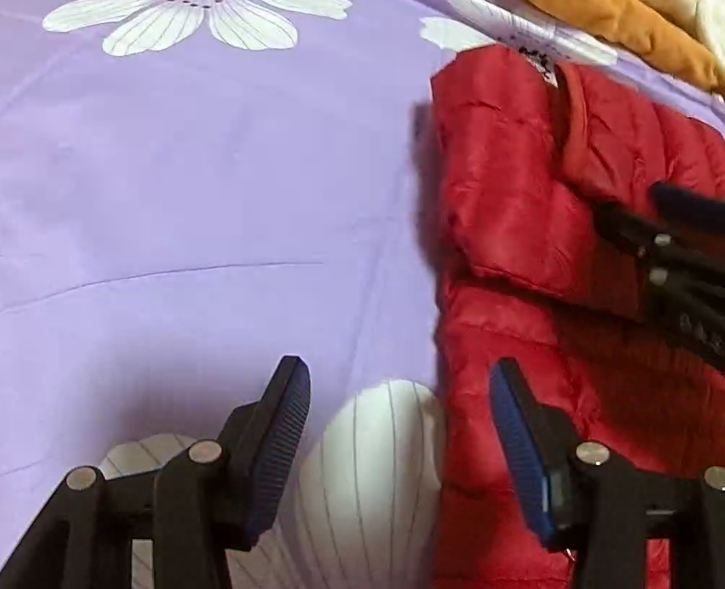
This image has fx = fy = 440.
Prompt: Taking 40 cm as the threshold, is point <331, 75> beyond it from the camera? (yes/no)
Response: no

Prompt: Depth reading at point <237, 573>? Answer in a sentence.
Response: Relative to the camera, point <237, 573> sits at a depth of 13.0 cm.

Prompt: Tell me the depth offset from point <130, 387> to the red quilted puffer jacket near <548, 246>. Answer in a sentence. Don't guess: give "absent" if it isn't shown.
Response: Behind point <130, 387>, at a greater camera distance, sits the red quilted puffer jacket near <548, 246>, by 4.0 cm.

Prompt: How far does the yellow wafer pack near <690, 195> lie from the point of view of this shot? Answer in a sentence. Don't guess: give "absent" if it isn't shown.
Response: absent

